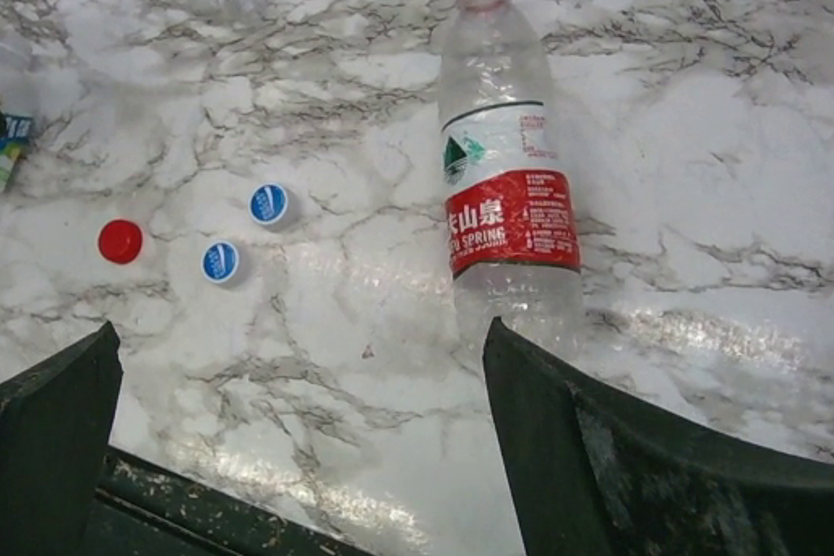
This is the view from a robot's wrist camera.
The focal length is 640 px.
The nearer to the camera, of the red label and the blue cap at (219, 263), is the red label.
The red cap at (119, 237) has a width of 3.2 cm.
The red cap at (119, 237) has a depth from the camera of 45.7 cm.
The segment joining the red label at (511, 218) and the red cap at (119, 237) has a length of 28.2 cm.
